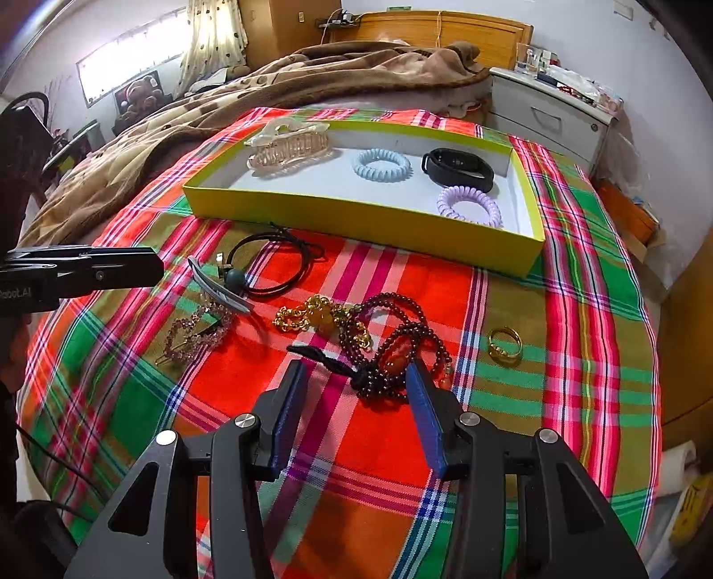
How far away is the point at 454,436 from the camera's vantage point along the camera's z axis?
0.239ft

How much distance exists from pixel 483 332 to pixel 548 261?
0.09 metres

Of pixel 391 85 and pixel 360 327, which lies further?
pixel 391 85

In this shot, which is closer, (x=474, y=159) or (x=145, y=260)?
(x=145, y=260)

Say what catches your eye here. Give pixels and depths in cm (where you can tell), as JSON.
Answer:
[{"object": "dark red bead bracelet", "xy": [392, 352]}, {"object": "grey nightstand", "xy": [553, 116], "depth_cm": 50.1}, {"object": "grey clip", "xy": [217, 289], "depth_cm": 13.1}, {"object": "black band", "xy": [459, 167]}, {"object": "brown blanket", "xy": [276, 79]}, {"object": "black cord tie", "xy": [271, 262]}]

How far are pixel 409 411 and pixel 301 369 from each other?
5.3 centimetres

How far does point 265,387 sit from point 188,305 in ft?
0.28

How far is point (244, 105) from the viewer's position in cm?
45.8

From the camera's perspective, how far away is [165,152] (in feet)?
1.31

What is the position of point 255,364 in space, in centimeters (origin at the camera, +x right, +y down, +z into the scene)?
(-5.2, 3.4, 13.4)

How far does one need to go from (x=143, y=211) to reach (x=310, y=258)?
24.1 centimetres

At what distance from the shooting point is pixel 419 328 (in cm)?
14.0

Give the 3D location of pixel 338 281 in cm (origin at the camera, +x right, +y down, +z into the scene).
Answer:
(-1.0, -1.0, 16.3)

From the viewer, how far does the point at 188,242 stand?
19.7cm

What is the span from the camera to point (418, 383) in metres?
0.10

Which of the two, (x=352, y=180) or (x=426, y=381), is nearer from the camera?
(x=426, y=381)

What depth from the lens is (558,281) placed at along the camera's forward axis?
0.15 metres

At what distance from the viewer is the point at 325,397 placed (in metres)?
0.12
